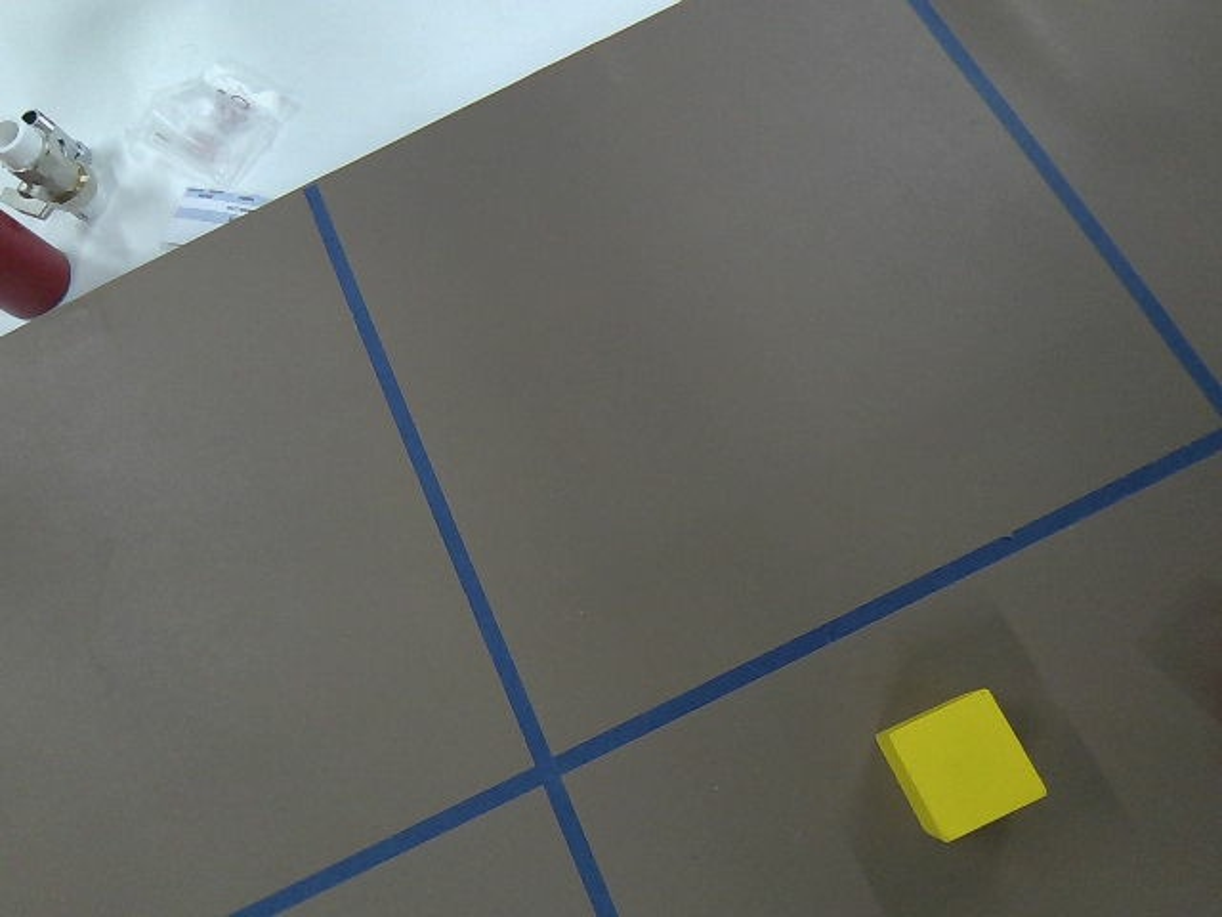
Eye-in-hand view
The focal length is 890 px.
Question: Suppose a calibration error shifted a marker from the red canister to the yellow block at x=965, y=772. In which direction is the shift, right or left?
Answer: right

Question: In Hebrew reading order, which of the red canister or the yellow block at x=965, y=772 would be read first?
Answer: the yellow block

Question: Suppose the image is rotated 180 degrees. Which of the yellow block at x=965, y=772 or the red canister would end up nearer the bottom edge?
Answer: the red canister

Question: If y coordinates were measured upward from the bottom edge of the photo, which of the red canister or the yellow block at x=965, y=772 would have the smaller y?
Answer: the yellow block

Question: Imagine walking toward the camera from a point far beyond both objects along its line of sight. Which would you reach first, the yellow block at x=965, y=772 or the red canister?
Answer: the red canister

